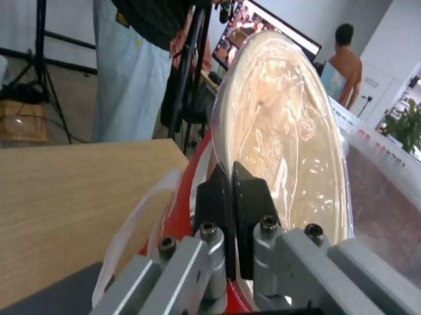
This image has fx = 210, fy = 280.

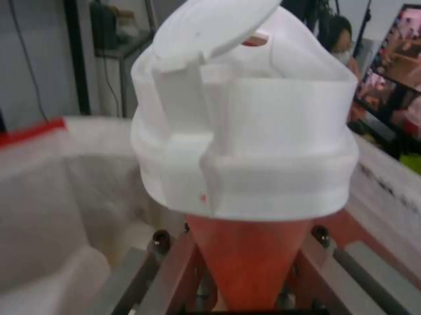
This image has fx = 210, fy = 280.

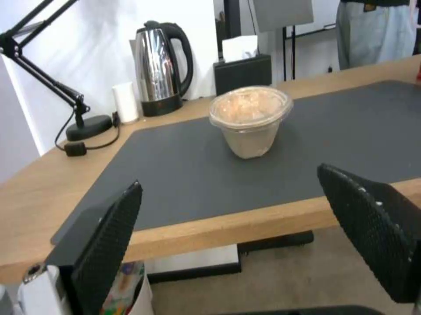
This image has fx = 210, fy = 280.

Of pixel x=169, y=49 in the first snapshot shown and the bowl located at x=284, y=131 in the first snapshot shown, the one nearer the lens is the bowl located at x=284, y=131 in the first snapshot shown.
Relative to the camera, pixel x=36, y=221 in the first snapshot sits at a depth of 33.0 cm.
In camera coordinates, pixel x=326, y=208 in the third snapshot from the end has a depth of 20.6 cm.
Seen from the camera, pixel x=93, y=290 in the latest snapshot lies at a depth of 7.6 cm.
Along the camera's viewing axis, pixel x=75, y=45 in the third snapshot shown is 82.0 cm out.
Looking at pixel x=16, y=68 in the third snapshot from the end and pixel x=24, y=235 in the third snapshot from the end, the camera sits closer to pixel x=24, y=235 in the third snapshot from the end.
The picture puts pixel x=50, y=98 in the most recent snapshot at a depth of 87.7 cm.
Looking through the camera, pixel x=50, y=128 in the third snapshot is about 91.4 cm away.
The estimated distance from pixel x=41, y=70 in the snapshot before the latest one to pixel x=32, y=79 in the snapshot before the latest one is 5.2 cm.
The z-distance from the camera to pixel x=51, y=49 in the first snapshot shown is 199.5 cm.
